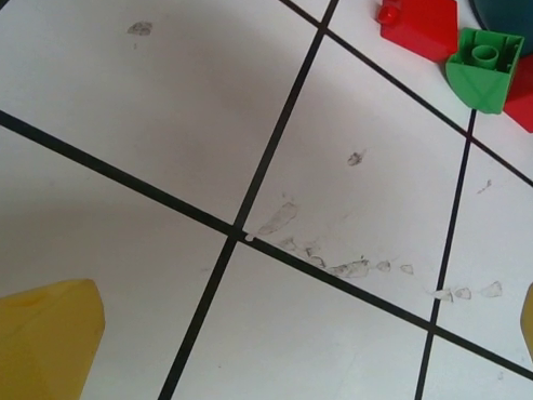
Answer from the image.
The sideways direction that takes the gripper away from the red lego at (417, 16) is left.
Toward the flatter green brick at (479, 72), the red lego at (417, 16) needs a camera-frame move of 32 mm to the right, 26 mm down and 6 mm forward.
